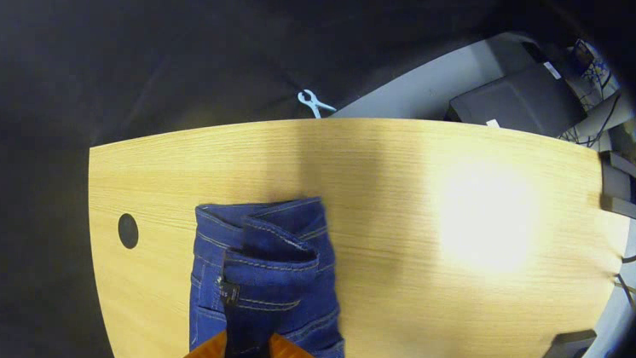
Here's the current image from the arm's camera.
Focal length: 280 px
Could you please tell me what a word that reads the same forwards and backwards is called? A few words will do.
A palindrome
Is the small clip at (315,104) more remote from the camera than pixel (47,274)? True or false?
True
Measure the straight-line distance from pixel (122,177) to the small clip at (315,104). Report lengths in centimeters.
64.4 cm
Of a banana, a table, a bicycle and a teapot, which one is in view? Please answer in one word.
Table
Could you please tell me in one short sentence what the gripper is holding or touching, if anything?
The gripper appears to be touching a folded blue denim garment.
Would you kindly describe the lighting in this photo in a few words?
Bright glare on the right, dark surroundings
